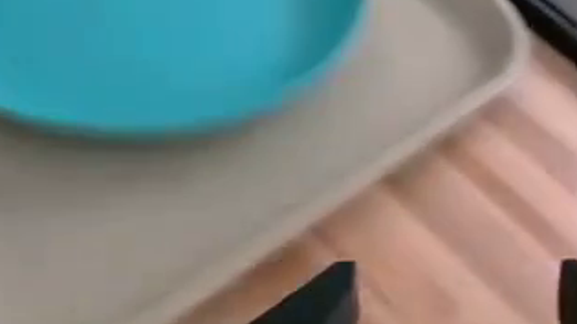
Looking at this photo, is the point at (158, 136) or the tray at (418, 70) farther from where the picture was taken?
The tray at (418, 70)
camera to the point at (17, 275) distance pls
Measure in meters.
Roughly 0.269 m
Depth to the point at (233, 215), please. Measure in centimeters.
Roughly 29.3 cm
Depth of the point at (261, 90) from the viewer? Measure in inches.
Roughly 13.0 in
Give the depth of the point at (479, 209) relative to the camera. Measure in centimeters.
Roughly 31.4 cm
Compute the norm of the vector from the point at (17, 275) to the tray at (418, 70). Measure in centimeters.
Roughly 24.0 cm
